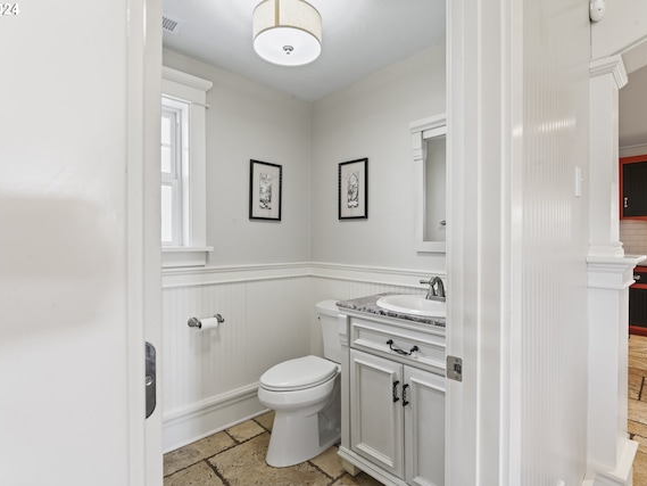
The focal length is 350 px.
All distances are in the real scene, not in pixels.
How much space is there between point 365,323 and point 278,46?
57.2 inches

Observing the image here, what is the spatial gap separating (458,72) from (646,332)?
5.30 meters

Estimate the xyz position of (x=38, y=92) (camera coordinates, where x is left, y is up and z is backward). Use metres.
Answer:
(0.21, 0.11, -0.26)

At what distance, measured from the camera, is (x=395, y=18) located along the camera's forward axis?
1.86 metres

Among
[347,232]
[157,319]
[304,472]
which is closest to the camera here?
[157,319]

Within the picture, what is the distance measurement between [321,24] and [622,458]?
257cm

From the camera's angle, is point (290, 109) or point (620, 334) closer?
point (620, 334)

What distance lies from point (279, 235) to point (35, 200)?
248 cm

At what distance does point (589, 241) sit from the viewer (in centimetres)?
162

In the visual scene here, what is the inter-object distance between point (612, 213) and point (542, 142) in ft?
3.04

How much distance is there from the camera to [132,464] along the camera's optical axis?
0.32 metres

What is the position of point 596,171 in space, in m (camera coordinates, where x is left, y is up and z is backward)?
(-1.29, 0.34, -1.61)

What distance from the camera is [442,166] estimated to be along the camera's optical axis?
7.15 ft

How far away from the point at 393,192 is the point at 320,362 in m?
1.22

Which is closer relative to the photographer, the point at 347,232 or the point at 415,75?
the point at 415,75

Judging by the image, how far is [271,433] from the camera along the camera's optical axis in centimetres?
221

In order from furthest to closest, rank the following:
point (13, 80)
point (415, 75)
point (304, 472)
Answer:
point (415, 75), point (304, 472), point (13, 80)

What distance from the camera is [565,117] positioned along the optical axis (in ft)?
4.12

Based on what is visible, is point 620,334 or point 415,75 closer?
point 620,334

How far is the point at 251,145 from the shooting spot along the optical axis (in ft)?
8.36

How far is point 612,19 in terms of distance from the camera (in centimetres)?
151

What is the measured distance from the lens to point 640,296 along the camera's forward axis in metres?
4.31

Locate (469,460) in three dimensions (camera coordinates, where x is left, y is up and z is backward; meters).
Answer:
(-0.35, -0.52, -0.83)
